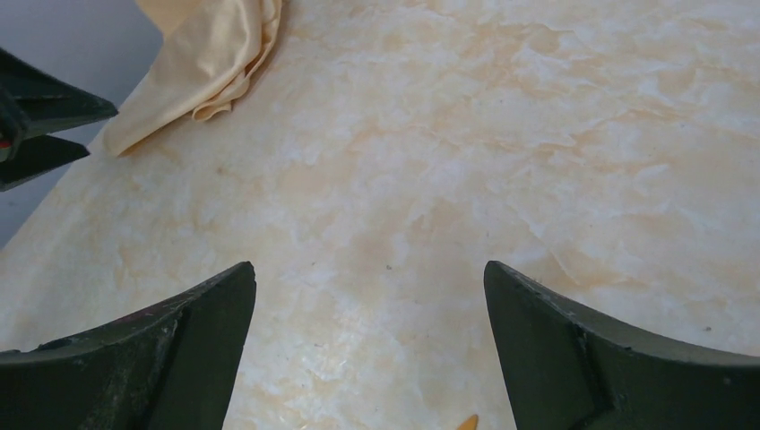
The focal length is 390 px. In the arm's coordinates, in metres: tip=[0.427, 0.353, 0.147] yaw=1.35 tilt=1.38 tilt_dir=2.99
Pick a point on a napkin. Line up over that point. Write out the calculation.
Napkin: pixel (211, 63)
Spot straight below the gripper: (438, 334)
Offset right in the image ≈ -0.221 m
Offset up in the image ≈ 0.297 m
Image right, in the arm's axes = (cos(yaw), sin(yaw)) = (cos(1.35), sin(1.35)) = (0.219, 0.976)
Image up, in the arm's axes = (-sin(yaw), cos(yaw)) = (-0.976, 0.219)
Move = offset right * image right + offset up * image up = -0.221 * (0.219, 0.976) + 0.297 * (-0.976, 0.219) = (-0.338, -0.151) m
Target = tip + move = (0.427, 0.353) + (-0.338, -0.151) = (0.089, 0.202) m
Distance to move = sqrt((-0.338)^2 + (-0.151)^2) = 0.370 m
Lined up before moving (within 0.02 m)? 0.370 >= 0.02, so no
